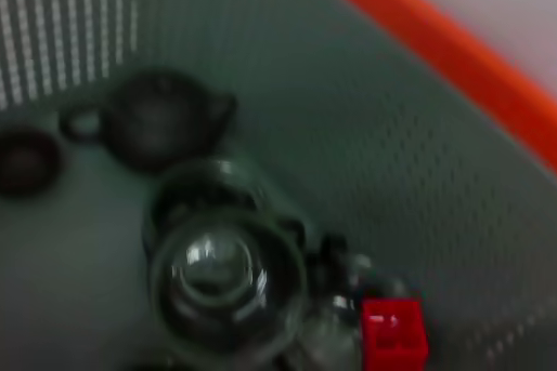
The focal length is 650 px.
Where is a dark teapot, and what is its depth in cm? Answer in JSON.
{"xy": [162, 119], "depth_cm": 41.0}
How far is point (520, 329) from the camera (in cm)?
32.7
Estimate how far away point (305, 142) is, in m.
0.404
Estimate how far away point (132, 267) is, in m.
0.394
